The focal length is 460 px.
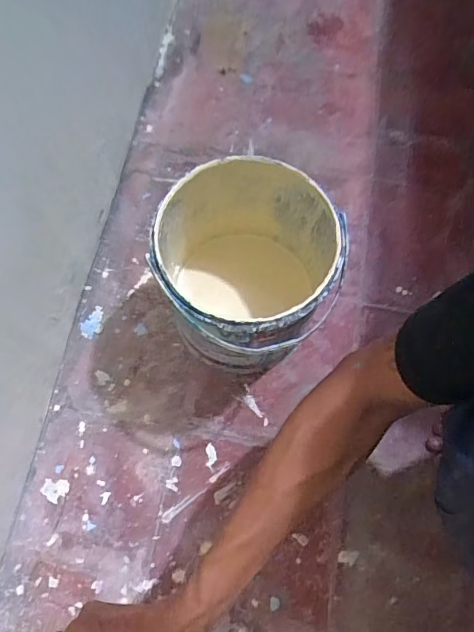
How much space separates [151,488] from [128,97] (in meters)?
0.504

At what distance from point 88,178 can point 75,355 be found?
218 millimetres

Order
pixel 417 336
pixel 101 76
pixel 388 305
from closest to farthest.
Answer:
pixel 417 336
pixel 101 76
pixel 388 305

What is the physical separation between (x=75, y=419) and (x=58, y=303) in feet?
0.463

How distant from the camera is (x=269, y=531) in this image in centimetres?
35.7

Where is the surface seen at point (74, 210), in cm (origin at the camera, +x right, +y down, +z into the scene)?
(-19.5, -12.6, 54.5)

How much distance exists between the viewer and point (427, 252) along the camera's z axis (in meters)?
0.629

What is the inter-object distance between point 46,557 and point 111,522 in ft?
0.248

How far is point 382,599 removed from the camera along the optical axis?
489 mm

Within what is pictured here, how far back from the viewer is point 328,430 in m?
0.352

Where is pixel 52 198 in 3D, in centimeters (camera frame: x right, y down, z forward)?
(-20.9, -13.4, 51.8)

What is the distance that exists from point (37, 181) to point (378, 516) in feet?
1.754

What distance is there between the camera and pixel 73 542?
0.501 m

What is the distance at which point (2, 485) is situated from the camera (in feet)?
1.607

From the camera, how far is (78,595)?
0.484 m

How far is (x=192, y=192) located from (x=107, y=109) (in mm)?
200

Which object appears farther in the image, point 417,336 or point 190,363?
point 190,363

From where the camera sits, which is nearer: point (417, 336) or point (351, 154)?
point (417, 336)

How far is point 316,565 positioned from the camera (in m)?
0.500

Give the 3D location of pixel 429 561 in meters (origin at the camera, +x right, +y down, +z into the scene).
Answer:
(0.211, 0.270, 0.501)

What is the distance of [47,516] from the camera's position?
0.509 meters

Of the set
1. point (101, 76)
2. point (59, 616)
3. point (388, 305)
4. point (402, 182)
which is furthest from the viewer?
point (402, 182)
